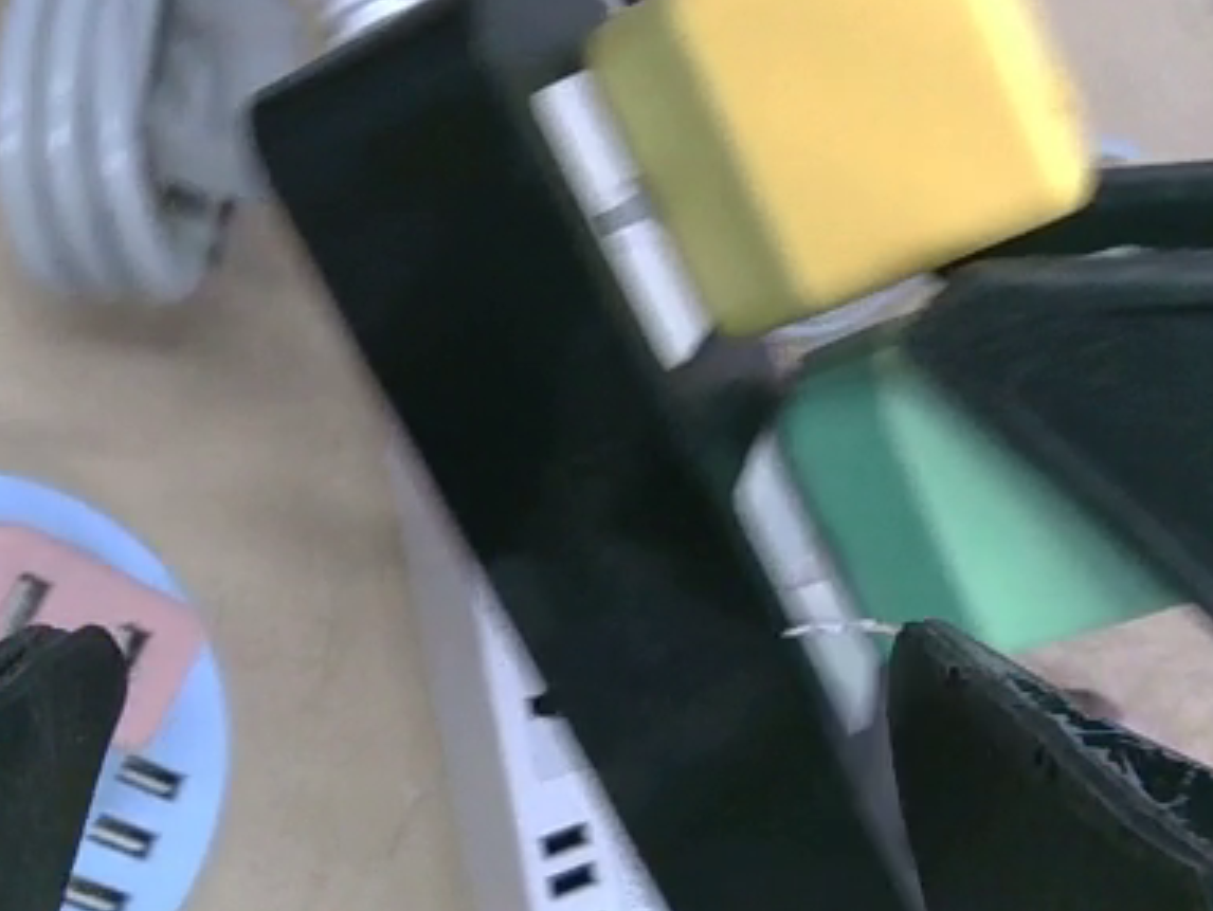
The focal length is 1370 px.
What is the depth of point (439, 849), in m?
0.328
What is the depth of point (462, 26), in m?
0.137
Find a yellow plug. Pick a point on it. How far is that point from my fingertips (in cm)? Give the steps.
Where the fingertips would meet: at (491, 657), depth ≈ 14.8 cm
Yellow plug: at (836, 93), depth ≈ 14.1 cm
Forward = object depth − fingertip depth = 14.1 − 14.8 = -0.7 cm
Right of the fingertips ≈ 3.6 cm
Down from the fingertips ≈ -5.9 cm
Distance = √(forward² + right² + down²) = √((-0.7)² + 3.6² + (-5.9)²) = 6.9 cm
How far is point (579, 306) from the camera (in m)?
0.142
